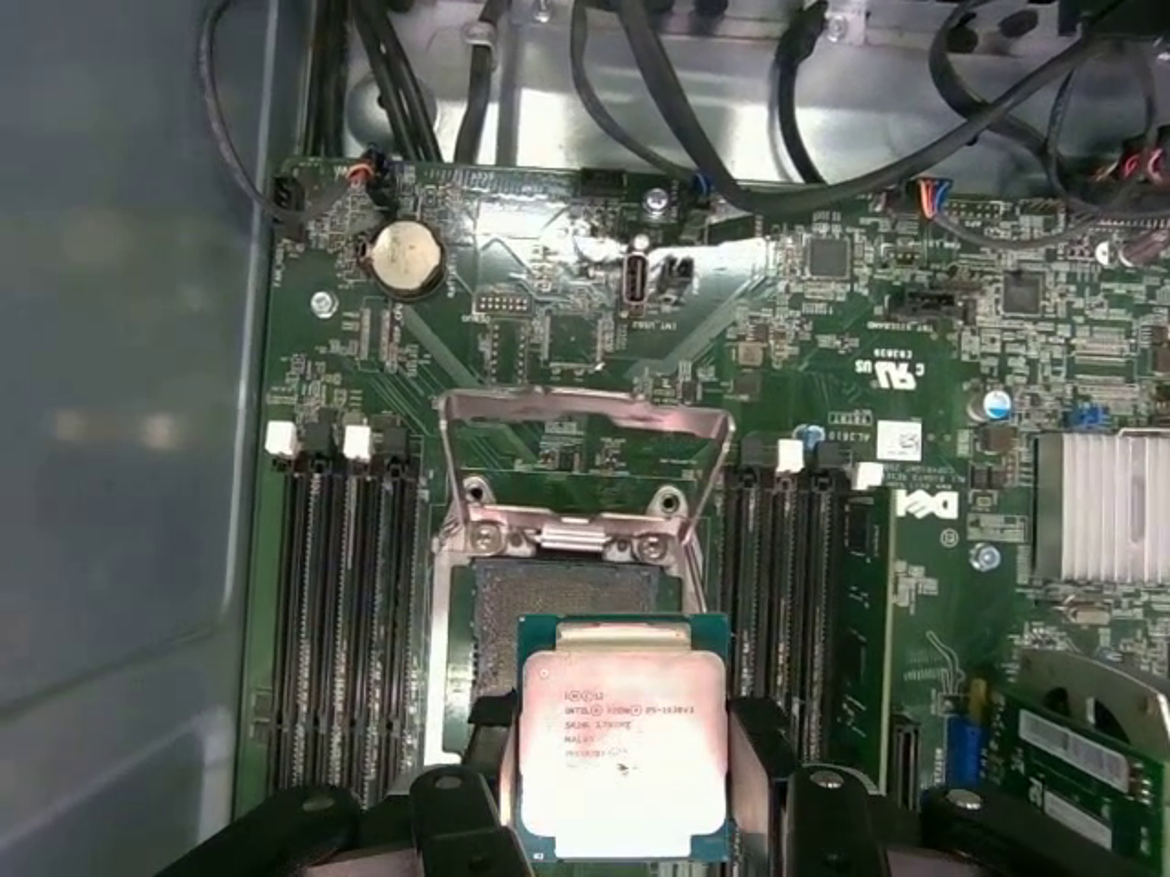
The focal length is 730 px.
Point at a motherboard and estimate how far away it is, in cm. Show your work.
Location: (823, 428)
Endpoints: (256, 487), (1108, 487)
Size in pixels = 1108 - 256 = 852 px
Physical size ≈ 23.9 cm
Distance from the camera = focal length · physical size / size in pixels = 730 · 23.9 / 852 = 20.5 cm
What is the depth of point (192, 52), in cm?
16.8
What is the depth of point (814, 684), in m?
0.20
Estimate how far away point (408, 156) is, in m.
0.22
